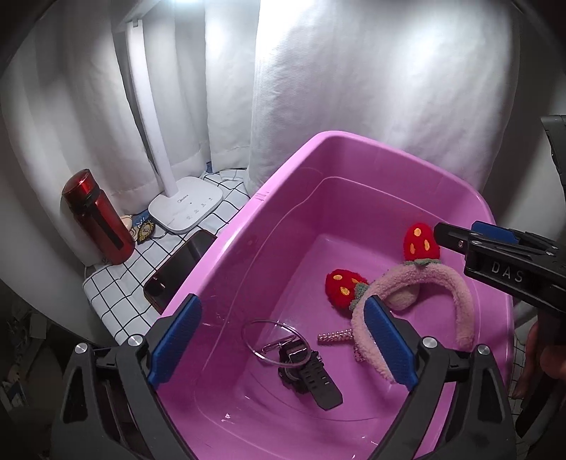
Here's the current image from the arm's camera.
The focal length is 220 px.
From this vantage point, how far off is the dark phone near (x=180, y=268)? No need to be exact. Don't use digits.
Thirty-three centimetres.

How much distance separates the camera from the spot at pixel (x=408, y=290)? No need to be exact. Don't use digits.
Twenty-seven centimetres.

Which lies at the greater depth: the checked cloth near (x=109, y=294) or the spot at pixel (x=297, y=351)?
The checked cloth near (x=109, y=294).

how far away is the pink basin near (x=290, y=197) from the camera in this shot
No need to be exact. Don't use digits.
Twenty-one centimetres.

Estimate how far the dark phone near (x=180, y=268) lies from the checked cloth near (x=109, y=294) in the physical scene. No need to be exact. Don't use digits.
Fifteen centimetres.

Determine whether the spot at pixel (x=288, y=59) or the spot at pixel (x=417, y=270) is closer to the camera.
The spot at pixel (x=288, y=59).

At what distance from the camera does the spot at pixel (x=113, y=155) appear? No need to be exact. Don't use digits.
Twenty-nine centimetres.

